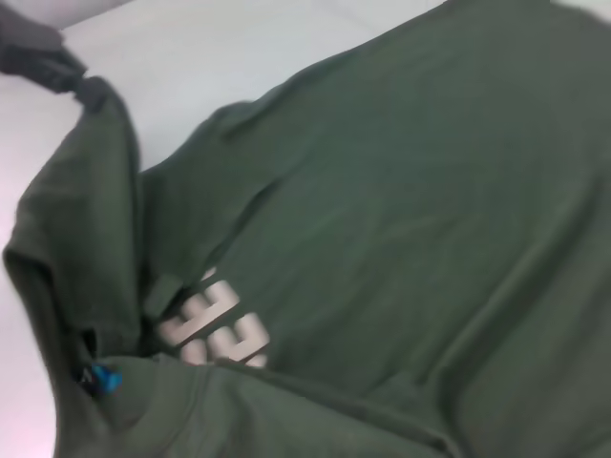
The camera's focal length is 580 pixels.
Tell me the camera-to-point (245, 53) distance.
From the lens, point (245, 53) is about 66.5 cm away.
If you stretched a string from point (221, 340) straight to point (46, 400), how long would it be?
Measured point to point, point (221, 340) and point (46, 400) are 12.0 cm apart.
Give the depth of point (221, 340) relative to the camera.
Relative to the camera, point (221, 340) sits at a depth of 39.2 cm.
